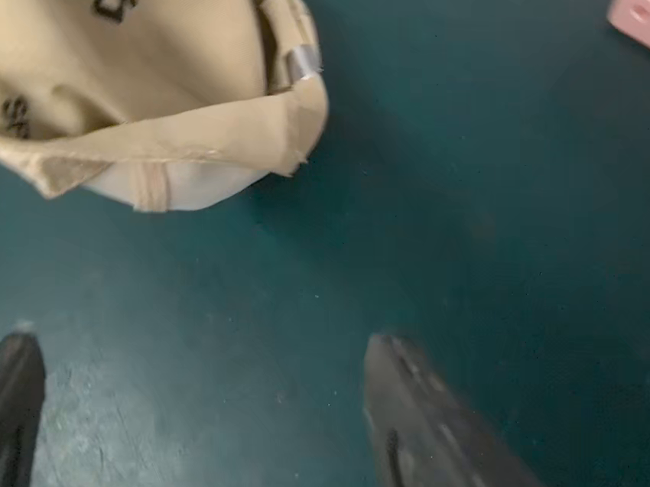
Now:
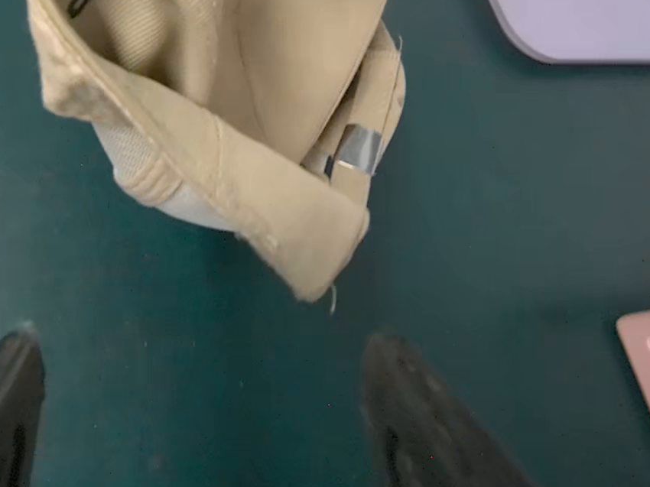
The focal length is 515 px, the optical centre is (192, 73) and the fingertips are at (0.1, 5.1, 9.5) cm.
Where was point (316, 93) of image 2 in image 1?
[236, 58]
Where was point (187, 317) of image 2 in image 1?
[253, 276]
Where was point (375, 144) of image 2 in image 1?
[307, 52]
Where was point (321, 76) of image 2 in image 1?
[231, 46]
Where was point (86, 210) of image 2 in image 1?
[140, 259]
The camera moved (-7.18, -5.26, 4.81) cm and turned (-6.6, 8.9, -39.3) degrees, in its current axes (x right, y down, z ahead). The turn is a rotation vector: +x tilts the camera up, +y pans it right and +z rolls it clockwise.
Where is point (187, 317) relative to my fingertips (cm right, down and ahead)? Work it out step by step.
In image 1: (253, 276)
Lens distortion: small
Without the rotation = (253, 276) rotated by (6.6, -8.9, 39.3) degrees = (58, 183)
Parallax in y = 183 - 317 = -134 px
Pixels from centre = 183 - 73 = 110 px
Depth = (focal length * move down - pixels from centre * move ahead) / parallax = (515 * (-5.26) - 110 * 4.81) / (-134) = (-2708.9 - 529.1) / (-134) = -3238 / (-134) = 24.2 cm
Right of the camera ≈ -0.2 cm
Down from the camera ≈ 10.7 cm
From the fingertips = (right, down, depth) - fingertips = (-0.2, 10.7, 24.2) - (0.1, 5.1, 9.5) = (-0.3, 5.6, 14.7) cm
If I closed now, would that point be between the fingertips? no
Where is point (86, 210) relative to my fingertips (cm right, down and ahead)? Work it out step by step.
In image 1: (140, 259)
Lens distortion: small, but non-square pixels can throw off triangulation
Depth ≈ 26.3 cm
Right of the camera ≈ -5.4 cm
Down from the camera ≈ 6.6 cm
From the fingertips = (right, down, depth) - fingertips = (-5.4, 6.6, 26.3) - (0.1, 5.1, 9.5) = (-5.5, 1.5, 16.8) cm
If I closed now, would that point be between the fingertips? no
